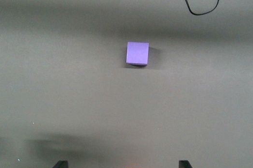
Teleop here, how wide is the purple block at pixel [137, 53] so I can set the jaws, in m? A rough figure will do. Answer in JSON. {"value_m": 0.06}
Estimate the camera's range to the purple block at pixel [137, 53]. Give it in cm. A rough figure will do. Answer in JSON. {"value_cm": 53}
